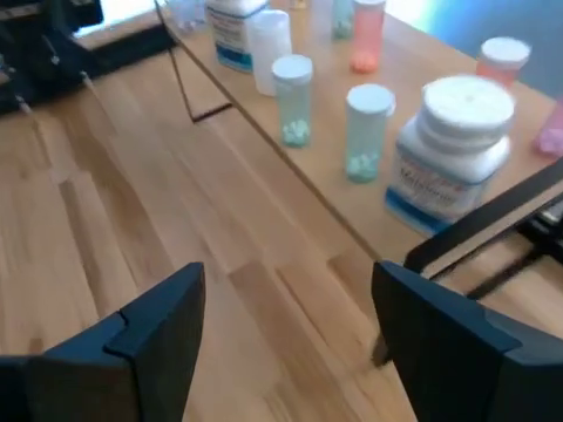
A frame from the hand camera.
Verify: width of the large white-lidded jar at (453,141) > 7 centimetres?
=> Nope.
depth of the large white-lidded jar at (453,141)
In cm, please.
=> 17.2
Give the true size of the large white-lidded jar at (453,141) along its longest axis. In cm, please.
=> 8.6
